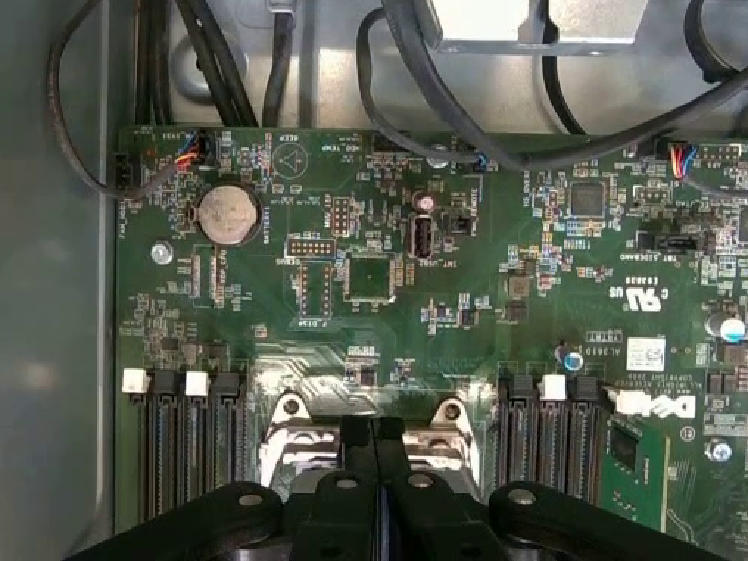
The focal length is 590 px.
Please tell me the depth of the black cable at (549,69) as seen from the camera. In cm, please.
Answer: 20.2
